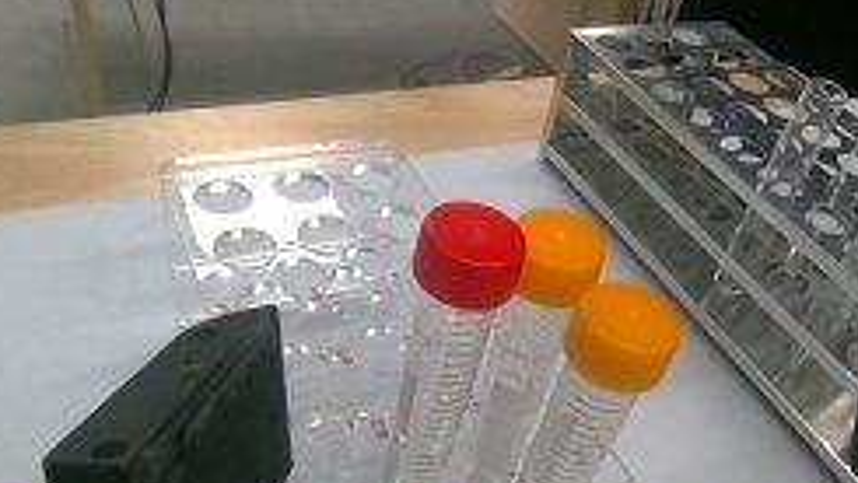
Input: At what distance from the camera does the orange cap at pixel <625, 320> appear?
Output: 143 millimeters
Input: Does the orange cap at pixel <625, 320> measure less than 9 millimeters from side to side? Return a boolean.
Output: false
